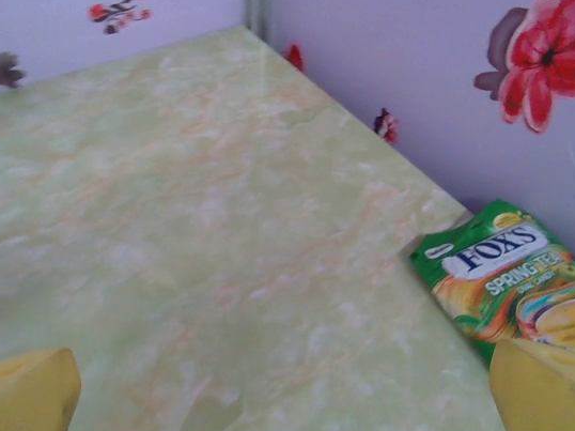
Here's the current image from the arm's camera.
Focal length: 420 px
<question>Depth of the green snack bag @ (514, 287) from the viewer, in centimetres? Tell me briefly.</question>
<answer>The range from the camera to the green snack bag @ (514, 287) is 31 centimeters.</answer>
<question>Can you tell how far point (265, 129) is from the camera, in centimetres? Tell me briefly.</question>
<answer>Point (265, 129) sits 44 centimeters from the camera.</answer>
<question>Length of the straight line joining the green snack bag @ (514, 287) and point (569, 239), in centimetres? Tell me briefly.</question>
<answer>The green snack bag @ (514, 287) and point (569, 239) are 9 centimeters apart.</answer>
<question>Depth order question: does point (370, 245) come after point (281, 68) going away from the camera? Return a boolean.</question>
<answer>False</answer>
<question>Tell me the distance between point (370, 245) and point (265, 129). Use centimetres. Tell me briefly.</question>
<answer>The estimated distance from point (265, 129) to point (370, 245) is 17 centimeters.</answer>
